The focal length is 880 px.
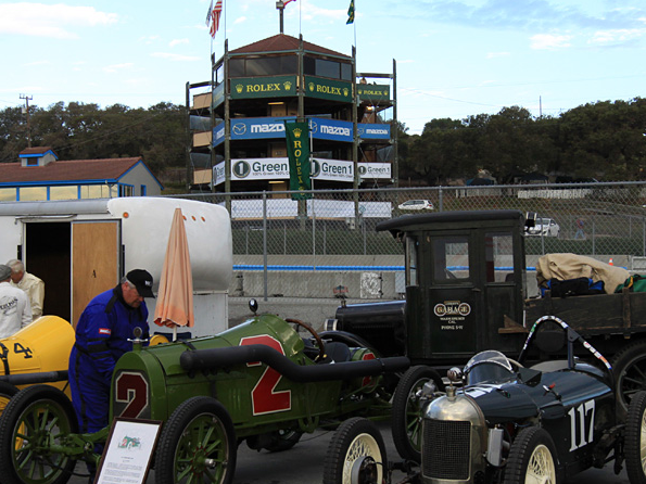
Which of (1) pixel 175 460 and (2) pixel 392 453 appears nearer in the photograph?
(1) pixel 175 460

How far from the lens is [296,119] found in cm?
5741

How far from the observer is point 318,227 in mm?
14336

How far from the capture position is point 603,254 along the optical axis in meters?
12.4

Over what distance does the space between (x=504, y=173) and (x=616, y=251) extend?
53.7m

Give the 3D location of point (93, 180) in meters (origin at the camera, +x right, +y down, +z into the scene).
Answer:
(-14.17, -3.79, 54.17)

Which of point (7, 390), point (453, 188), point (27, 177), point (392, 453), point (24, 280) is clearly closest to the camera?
point (7, 390)

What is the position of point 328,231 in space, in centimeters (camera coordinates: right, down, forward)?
(9, -17, 1421)

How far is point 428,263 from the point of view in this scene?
361 inches

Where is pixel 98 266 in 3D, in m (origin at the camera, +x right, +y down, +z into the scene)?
(-2.81, 0.31, 10.92)

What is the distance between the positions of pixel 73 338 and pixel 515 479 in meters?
4.64

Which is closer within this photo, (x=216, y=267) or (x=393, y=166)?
(x=216, y=267)

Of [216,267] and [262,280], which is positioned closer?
[216,267]

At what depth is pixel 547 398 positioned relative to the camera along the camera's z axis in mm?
5900

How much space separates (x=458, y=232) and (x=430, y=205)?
4121 mm

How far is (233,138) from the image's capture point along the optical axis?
59.8 metres

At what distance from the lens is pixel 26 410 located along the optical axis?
6.40 m

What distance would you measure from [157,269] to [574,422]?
6.18 metres

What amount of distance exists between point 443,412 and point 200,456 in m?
1.75

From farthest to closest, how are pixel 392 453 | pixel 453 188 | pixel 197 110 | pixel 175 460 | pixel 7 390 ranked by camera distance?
1. pixel 197 110
2. pixel 453 188
3. pixel 392 453
4. pixel 7 390
5. pixel 175 460

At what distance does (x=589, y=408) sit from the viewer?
6227mm

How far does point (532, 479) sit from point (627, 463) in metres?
1.69

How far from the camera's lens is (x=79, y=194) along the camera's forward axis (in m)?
53.8
